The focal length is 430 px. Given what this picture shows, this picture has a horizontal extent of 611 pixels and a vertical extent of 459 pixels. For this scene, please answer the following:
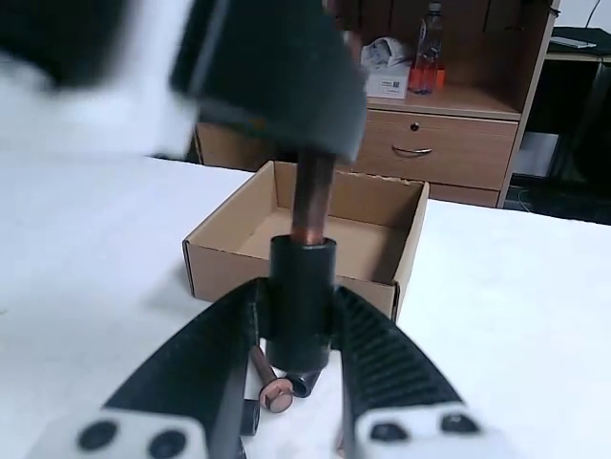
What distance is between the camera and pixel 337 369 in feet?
0.889

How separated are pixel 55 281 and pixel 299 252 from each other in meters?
0.304

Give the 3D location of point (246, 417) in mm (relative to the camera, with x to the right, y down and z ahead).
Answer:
(-36, 98, 227)

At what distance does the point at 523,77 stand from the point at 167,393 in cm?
123.2

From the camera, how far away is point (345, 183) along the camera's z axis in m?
0.410

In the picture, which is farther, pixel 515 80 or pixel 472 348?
pixel 515 80

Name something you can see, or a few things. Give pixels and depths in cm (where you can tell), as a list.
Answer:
- sleeve [300,281]: 12.3 cm
- cardboard box [397,254]

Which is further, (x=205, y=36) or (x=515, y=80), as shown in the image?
(x=515, y=80)

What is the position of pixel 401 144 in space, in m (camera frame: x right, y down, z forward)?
(0.238, -0.232, 1.179)

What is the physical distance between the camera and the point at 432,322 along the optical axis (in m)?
0.308

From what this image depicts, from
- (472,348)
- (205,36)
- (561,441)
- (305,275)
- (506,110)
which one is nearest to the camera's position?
(205,36)

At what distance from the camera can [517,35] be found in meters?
1.184

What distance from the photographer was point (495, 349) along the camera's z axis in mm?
287

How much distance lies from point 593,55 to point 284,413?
1442 millimetres

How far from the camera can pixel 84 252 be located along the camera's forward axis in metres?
0.380

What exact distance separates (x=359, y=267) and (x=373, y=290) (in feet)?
0.298

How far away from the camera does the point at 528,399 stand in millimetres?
254

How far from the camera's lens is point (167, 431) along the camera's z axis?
74mm
